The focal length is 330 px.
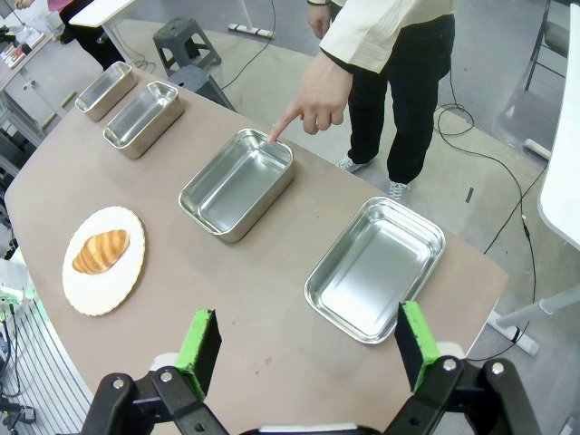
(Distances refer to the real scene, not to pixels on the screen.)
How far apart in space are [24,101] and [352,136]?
409.9 centimetres

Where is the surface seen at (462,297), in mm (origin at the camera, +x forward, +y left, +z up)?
(419, -248, -106)

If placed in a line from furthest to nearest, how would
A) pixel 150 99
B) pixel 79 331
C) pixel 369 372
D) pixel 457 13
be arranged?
1. pixel 457 13
2. pixel 150 99
3. pixel 79 331
4. pixel 369 372

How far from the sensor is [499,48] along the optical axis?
177.3 centimetres

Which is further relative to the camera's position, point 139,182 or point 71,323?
point 139,182

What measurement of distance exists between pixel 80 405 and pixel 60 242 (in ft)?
1.324

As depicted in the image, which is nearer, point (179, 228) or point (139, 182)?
point (179, 228)

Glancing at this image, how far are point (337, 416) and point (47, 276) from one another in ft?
2.155

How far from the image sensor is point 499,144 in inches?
57.55

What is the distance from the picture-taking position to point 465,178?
4.701 feet

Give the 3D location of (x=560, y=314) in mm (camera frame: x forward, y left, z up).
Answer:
(1048, -1189, -396)

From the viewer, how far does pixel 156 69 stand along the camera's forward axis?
240.6 cm

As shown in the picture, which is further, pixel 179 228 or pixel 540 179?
pixel 540 179

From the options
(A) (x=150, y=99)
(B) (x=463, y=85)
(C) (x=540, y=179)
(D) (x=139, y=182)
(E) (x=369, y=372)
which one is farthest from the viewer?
(B) (x=463, y=85)

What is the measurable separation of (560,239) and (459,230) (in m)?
0.564

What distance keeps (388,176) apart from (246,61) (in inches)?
55.37

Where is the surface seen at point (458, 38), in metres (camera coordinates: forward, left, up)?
(1.884, -1.214, 1.346)

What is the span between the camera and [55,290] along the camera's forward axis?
566 mm

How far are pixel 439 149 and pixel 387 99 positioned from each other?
465mm

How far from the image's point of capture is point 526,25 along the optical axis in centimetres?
184.3

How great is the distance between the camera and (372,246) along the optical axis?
476 mm

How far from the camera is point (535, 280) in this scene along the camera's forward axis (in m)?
1.152

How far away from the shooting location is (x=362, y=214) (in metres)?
0.449
